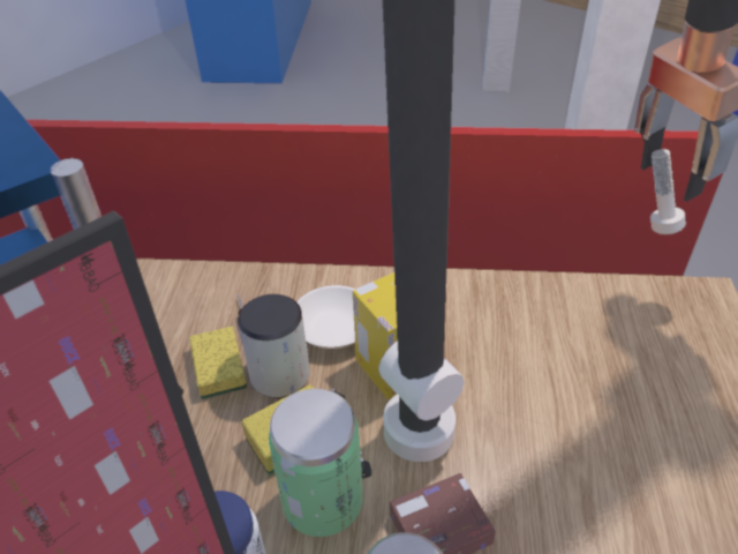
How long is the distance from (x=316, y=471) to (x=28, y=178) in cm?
34.7

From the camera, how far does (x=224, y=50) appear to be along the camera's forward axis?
2.717 m

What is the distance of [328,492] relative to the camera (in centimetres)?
63.3

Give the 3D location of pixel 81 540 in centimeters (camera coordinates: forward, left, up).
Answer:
(40.1, 17.0, -15.5)

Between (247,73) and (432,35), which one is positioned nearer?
(432,35)

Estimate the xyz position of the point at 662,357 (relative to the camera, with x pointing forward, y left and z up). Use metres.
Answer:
(0.858, -0.370, -0.101)

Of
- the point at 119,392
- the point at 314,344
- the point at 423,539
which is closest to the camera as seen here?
the point at 119,392

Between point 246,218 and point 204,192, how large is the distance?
0.265 ft

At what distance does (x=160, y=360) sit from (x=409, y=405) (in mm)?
364

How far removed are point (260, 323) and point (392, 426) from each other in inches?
7.34

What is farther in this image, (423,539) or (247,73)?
(247,73)

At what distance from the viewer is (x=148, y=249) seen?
1.213m

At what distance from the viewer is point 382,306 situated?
2.501 feet

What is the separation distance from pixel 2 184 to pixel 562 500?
0.600 meters

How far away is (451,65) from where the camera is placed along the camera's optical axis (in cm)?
46.2

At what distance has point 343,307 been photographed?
36.43 inches

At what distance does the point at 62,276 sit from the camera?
1.005 feet

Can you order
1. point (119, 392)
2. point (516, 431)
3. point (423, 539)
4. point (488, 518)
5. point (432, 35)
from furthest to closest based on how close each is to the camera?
1. point (516, 431)
2. point (488, 518)
3. point (423, 539)
4. point (432, 35)
5. point (119, 392)

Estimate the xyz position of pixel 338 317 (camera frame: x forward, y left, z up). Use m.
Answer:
(0.916, 0.041, -0.055)

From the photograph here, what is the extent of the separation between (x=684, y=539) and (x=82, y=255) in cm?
64.3

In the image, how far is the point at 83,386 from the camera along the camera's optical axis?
346 mm

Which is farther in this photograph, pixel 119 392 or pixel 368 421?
pixel 368 421

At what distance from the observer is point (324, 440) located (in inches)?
24.07
